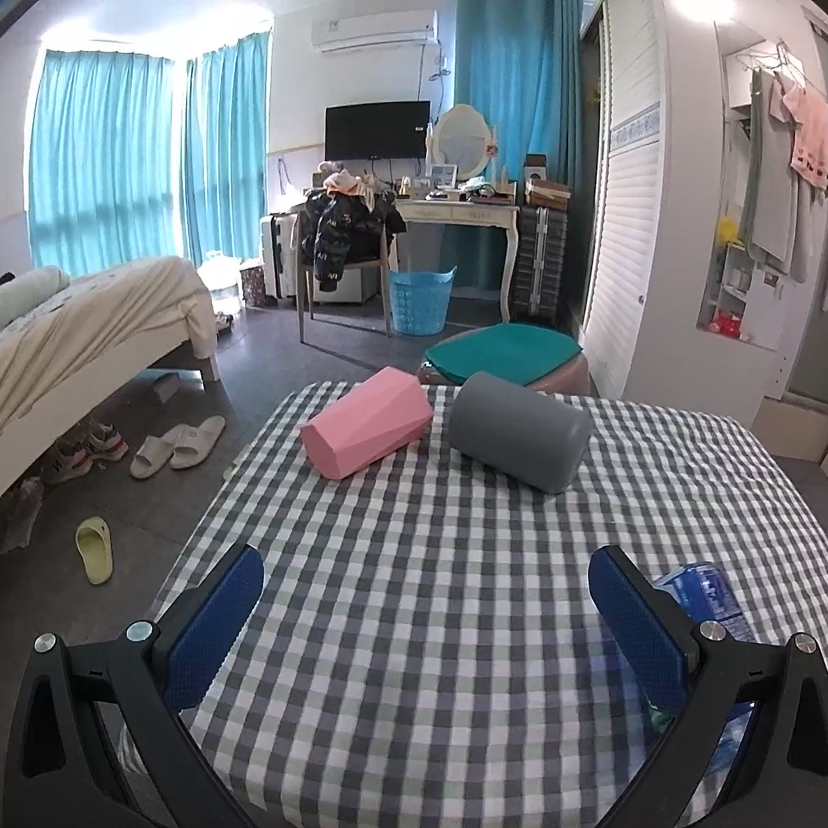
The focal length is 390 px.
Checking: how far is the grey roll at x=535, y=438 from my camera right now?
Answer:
28.3 cm.
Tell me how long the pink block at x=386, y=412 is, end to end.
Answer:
10.9 cm.
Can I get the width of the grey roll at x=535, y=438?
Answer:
6.8 cm.
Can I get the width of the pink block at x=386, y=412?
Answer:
5.8 cm.
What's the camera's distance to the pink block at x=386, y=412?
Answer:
31.1 cm.
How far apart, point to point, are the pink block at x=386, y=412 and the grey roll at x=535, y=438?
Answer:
11.7 cm.
